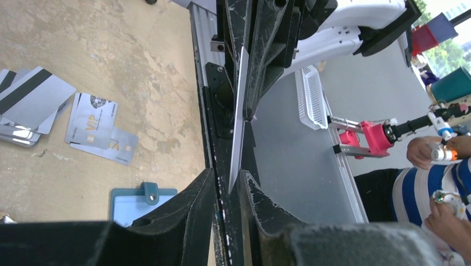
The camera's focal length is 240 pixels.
To look directly at the white credit card seen at 94,118, should a person facing the camera head-on turn right or left? Answer: Right.
Which direction, right or left, would you tug the white credit card seen at 94,118 to get it nearer the middle of the image? Answer: Right.
From the camera's view, to sweep the silver-white credit card seen at 31,99 away from the gripper, do you sweep to the left? Answer: Yes.
Shifting the gripper to the camera's right: is that moving closer to the silver-white credit card seen at 31,99? Answer: No.
